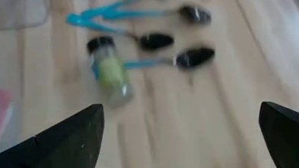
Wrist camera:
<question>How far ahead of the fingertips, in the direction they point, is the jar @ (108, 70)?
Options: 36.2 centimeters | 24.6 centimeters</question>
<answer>24.6 centimeters</answer>
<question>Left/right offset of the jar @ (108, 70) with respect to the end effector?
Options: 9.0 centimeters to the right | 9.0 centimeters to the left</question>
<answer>9.0 centimeters to the left</answer>
